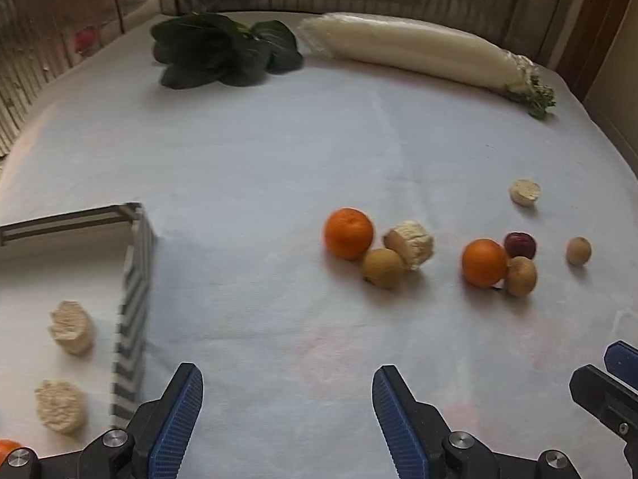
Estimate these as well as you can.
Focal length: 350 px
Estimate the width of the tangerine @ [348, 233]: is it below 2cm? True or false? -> false
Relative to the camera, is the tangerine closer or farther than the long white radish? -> closer
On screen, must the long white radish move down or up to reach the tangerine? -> down
